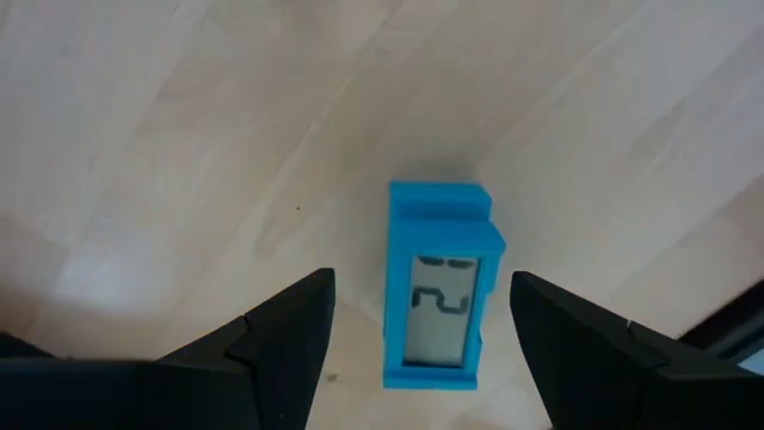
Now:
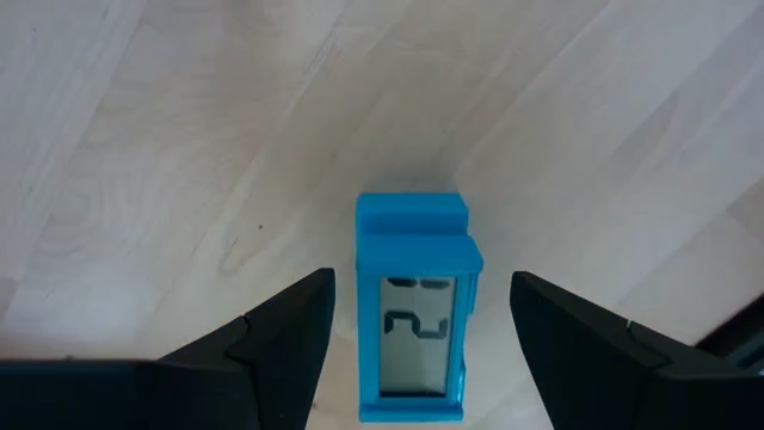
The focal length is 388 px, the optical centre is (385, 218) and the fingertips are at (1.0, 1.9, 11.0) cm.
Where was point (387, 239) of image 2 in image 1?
[417, 222]
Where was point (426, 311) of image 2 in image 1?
[450, 288]
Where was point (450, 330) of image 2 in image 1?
[471, 306]
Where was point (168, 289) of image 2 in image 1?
[207, 264]
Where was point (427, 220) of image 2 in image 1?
[455, 206]
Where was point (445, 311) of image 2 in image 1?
[468, 289]
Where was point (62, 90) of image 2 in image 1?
[127, 76]
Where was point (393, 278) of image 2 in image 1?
[423, 257]
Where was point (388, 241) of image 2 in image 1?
[418, 224]
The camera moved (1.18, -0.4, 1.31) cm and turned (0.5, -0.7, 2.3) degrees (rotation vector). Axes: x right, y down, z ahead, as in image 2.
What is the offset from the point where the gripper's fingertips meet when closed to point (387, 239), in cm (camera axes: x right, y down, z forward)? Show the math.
Same point in image 1: (417, 222)
Lens distortion: small
Corrected for the turn = (417, 222) rotated by (-0.5, 0.7, -2.3) degrees = (422, 224)
Shift in x = 422 − 387 = 35 px
Pixels from centre = 422 − 385 = 37 px
Depth = (focal length × move right − pixels from centre × move ahead) / shift = (388 × 1.18 − 37 × 1.31) / 35 = (457.84 − 48.47) / 35 = 409.37 / 35 = 11.7 cm
Right of the camera = (x − centre x) × depth / focal length = (387 − 385) × 11.7 / 388 = 0.1 cm
Down from the camera = (y − centre y) × depth / focal length = (239 − 218) × 11.7 / 388 = 0.6 cm
Offset = (right, down, depth) − fingertips = (0.1, 0.6, 11.7) − (1.0, 1.9, 11.0) = (-0.9, -1.3, 0.7) cm
Is that point where the fingertips would close? maybe
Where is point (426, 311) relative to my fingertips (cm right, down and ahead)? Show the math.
Same point in image 1: (450, 288)
Lens distortion: small
Corrected for the turn = (450, 288) rotated by (-0.5, 0.7, -2.3) degrees = (458, 289)
Shift in x = 458 − 426 = 32 px
Pixels from centre = 458 − 385 = 73 px
Depth = (focal length × move right − pixels from centre × move ahead) / shift = (388 × 1.18 − 73 × 1.31) / 32 = (457.84 − 95.63) / 32 = 362.21 / 32 = 11.3 cm
Right of the camera = (x − centre x) × depth / focal length = (426 − 385) × 11.3 / 388 = 1.2 cm
Down from the camera = (y − centre y) × depth / focal length = (311 − 218) × 11.3 / 388 = 2.7 cm
Offset = (right, down, depth) − fingertips = (1.2, 2.7, 11.3) − (1.0, 1.9, 11.0) = (0.2, 0.8, 0.3) cm
Is that point where the fingertips would close? yes
